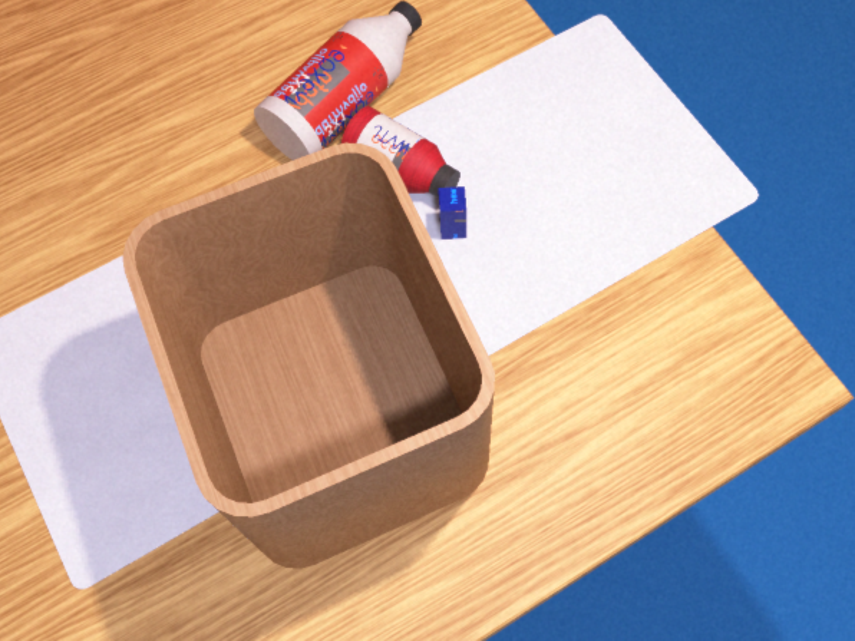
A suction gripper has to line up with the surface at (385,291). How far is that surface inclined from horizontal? 0°
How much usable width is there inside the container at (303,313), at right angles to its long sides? 17.8 centimeters
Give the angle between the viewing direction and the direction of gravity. 23°
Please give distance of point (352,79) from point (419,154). 9.4 centimeters
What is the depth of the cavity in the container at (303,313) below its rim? 17.8 centimeters
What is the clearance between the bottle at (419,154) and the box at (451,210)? 0.5 centimeters
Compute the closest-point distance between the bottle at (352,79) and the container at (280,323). 9.9 centimeters
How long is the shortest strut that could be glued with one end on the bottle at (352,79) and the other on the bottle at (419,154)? 0.8 centimeters
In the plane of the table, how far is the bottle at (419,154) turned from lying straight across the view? 35°
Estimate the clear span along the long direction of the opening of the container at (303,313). 20.9 centimeters
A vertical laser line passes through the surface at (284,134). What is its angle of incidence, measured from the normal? 90°
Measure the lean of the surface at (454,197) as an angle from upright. 90°
